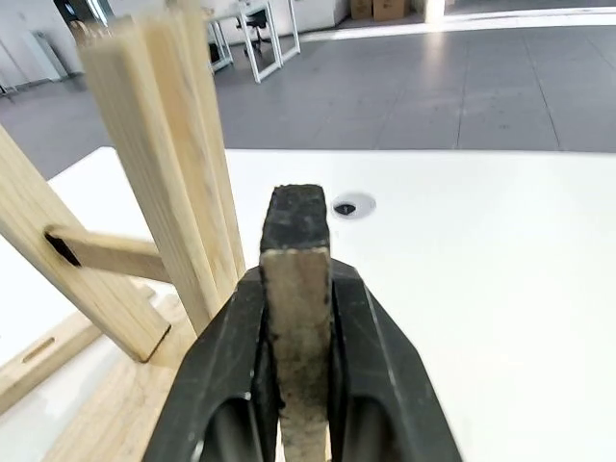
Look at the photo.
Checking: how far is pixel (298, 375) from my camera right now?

Approx. 2.6 inches

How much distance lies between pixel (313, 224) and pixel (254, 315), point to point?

Approx. 1.0 inches

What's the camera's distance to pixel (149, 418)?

Approx. 8.1 inches

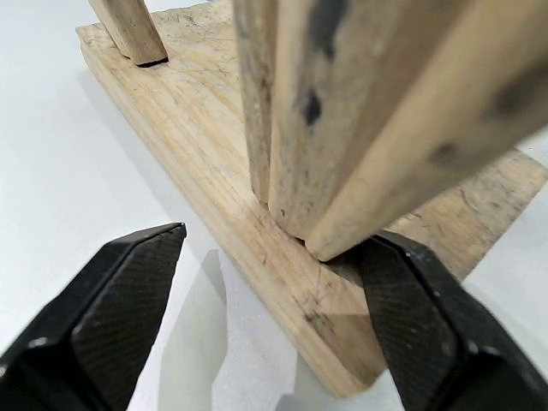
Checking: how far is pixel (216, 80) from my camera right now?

Approx. 6.3 inches

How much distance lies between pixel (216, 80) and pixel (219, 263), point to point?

Approx. 4.5 inches

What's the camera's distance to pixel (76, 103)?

Approx. 6.9 inches

